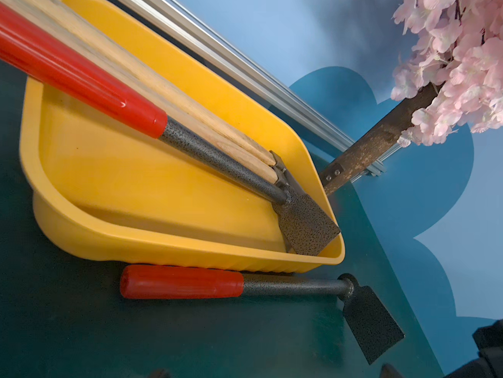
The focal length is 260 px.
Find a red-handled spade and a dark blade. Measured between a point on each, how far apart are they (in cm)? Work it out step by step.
Red-handled spade: at (146, 282), depth ≈ 19.7 cm
Dark blade: at (376, 331), depth ≈ 35.8 cm
Offset in the image plane ≈ 26.0 cm
Depth offset = 35.8 − 19.7 = 16.1 cm
Distance = √(offset in the image plane² + depth offset²) = √(26.0² + 16.1²) = 30.6 cm
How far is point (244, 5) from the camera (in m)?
0.366
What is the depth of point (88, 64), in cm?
16.7
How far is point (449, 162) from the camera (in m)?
0.670
